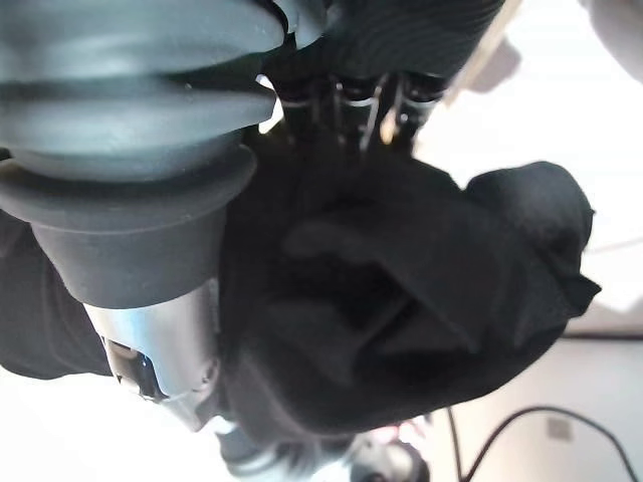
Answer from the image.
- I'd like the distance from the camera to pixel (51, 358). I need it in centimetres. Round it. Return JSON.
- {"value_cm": 14}
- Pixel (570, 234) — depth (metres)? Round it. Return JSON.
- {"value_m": 0.10}
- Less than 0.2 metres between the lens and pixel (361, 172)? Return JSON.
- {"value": true}
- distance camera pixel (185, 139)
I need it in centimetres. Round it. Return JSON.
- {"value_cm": 5}
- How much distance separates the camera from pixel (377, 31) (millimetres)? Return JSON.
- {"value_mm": 75}
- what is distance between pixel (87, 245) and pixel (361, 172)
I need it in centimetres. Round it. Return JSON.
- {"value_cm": 8}
